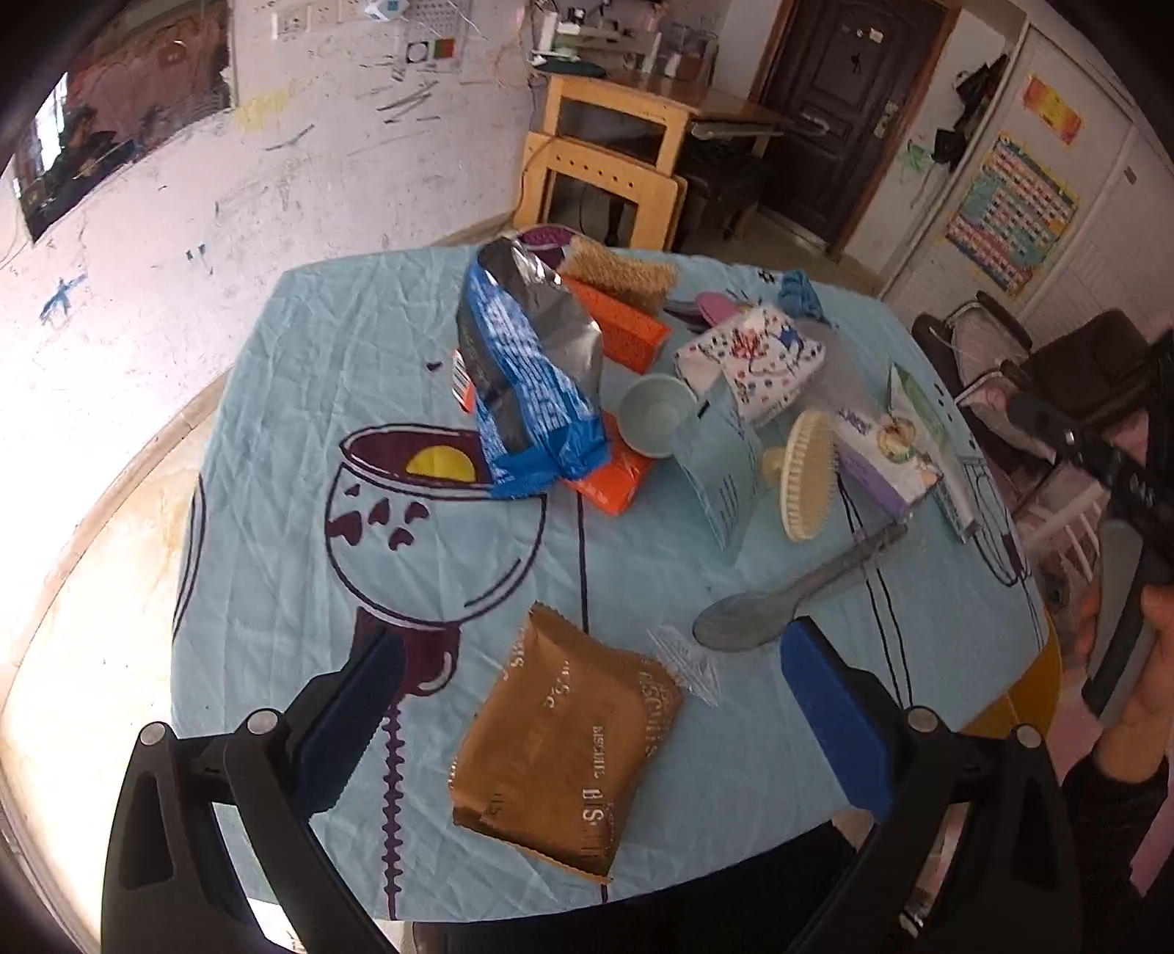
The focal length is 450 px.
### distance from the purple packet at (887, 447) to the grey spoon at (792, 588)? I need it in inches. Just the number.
3.9

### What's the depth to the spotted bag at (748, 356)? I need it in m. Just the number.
0.229

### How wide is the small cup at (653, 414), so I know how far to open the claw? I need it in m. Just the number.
0.028

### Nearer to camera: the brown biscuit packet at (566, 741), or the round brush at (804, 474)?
brown biscuit packet

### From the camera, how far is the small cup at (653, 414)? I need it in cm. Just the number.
19.1

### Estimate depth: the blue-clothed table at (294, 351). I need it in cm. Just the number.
22.2

